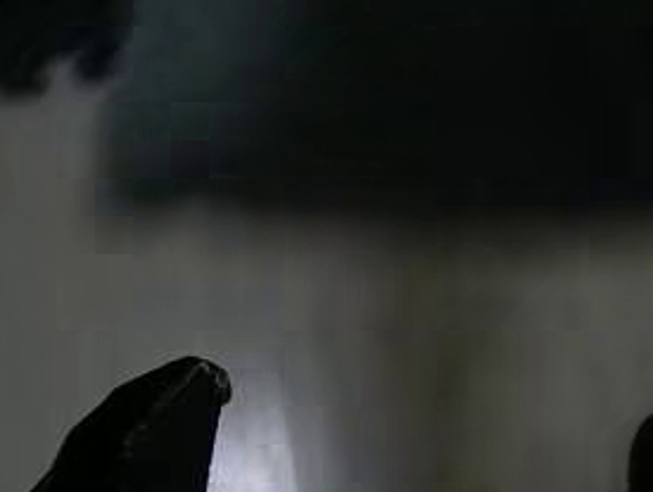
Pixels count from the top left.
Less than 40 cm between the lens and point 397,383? Nope
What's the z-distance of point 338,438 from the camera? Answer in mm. Approximately 627 mm
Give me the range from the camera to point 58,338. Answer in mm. Approximately 668 mm
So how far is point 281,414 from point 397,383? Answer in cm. Approximately 7.8 cm
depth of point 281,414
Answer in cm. Approximately 63.0 cm
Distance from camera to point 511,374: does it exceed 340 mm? Yep
